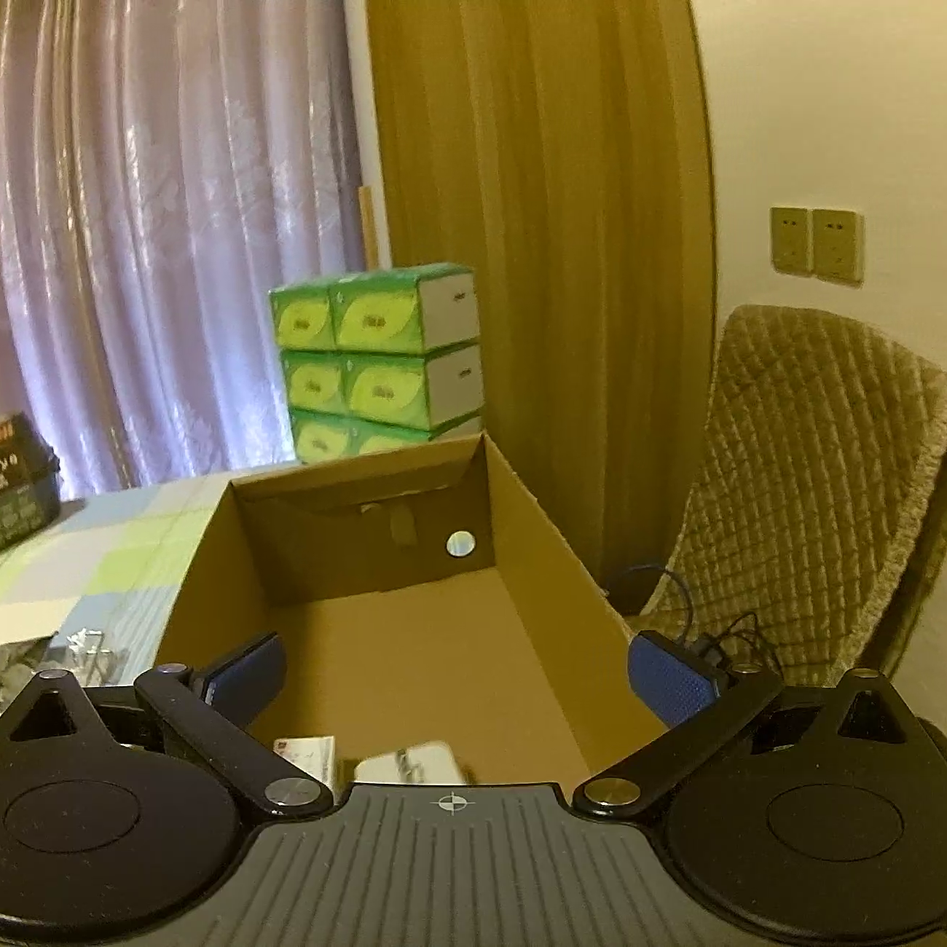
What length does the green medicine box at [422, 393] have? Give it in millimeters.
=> 161 mm.
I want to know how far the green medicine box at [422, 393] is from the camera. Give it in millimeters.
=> 552 mm.
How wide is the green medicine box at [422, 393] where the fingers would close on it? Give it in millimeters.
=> 78 mm.
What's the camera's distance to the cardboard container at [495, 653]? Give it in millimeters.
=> 399 mm.
